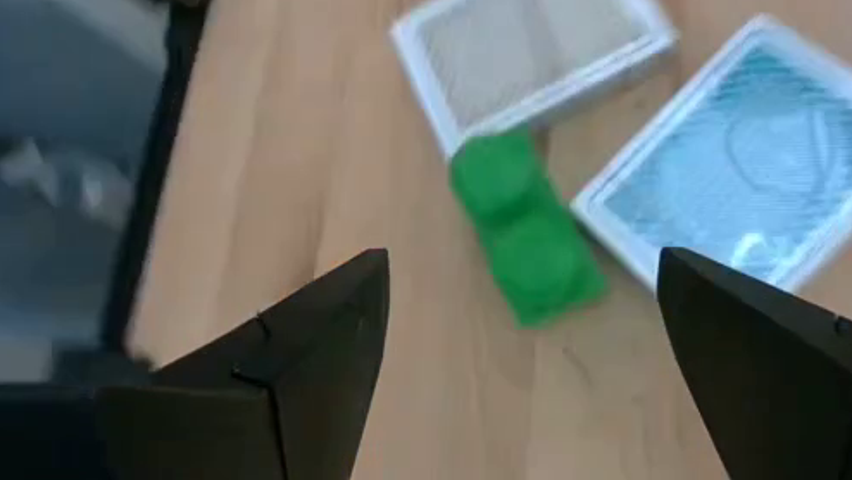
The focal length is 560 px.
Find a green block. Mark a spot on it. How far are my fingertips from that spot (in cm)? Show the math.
Where the fingertips would meet: at (522, 271), depth ≈ 10.9 cm
Green block: at (547, 277), depth ≈ 16.5 cm
Forward = object depth - fingertip depth = 16.5 - 10.9 = 5.6 cm
Right of the fingertips ≈ 1.3 cm
Down from the fingertips ≈ 1.1 cm
Distance = sqrt(forward^2 + right^2 + down^2) = sqrt(5.6^2 + 1.3^2 + 1.1^2) = 5.9 cm
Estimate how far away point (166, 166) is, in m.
0.265
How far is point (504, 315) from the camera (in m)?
0.198
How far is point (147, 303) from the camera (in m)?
0.246
